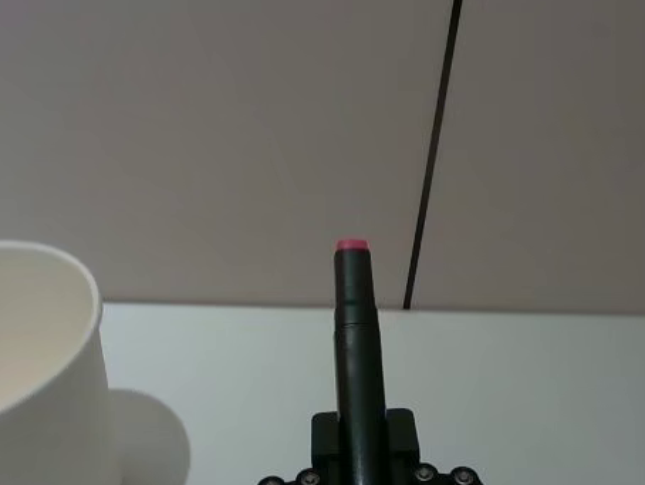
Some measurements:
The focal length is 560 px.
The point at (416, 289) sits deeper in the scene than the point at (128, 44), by 8.3 cm.
